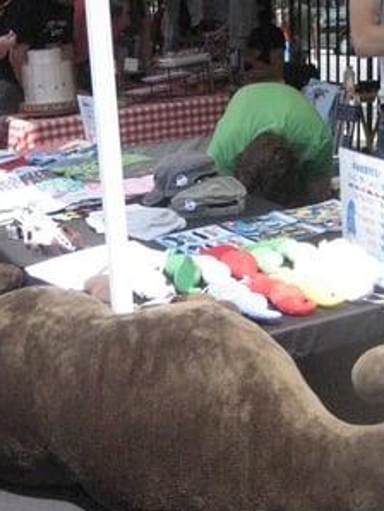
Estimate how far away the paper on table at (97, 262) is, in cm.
242.6
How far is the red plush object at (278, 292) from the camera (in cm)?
209.5
